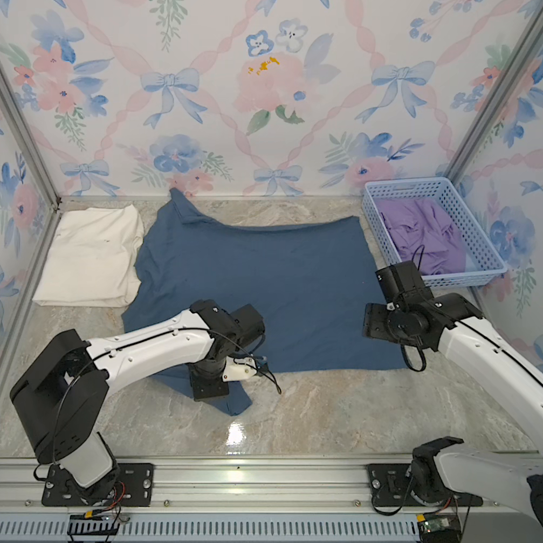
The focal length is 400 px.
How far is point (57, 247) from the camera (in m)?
1.08
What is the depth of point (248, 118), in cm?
105.8
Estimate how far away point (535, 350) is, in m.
0.89
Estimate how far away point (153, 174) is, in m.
1.21
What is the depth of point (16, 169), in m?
1.08
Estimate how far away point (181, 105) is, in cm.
103.0
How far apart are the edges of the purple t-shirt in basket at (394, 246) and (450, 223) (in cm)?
20.7
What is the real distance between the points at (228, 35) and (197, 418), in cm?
83.2
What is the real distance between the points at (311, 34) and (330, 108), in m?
0.20
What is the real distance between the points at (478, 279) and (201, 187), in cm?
78.7
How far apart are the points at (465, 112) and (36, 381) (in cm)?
112.8
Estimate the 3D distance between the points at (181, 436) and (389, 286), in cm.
50.1
